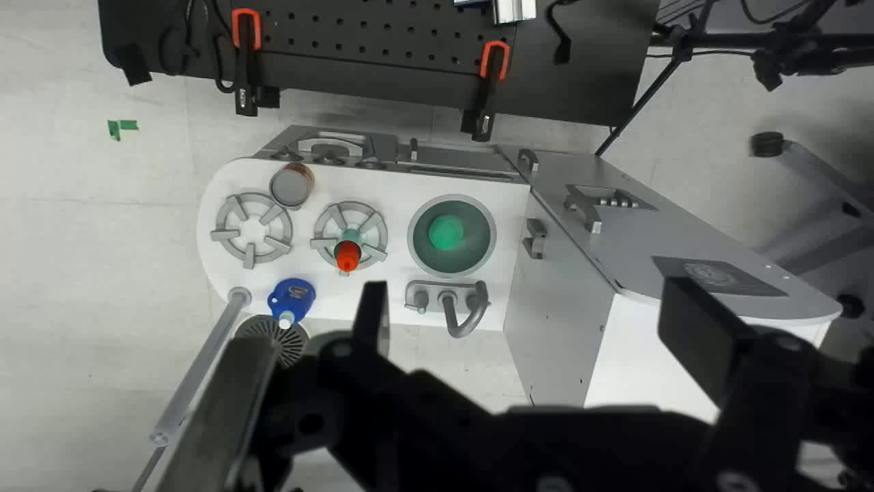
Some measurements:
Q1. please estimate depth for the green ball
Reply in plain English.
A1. Somewhere near 36.9 inches.

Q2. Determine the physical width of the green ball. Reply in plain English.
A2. Roughly 2.6 inches.

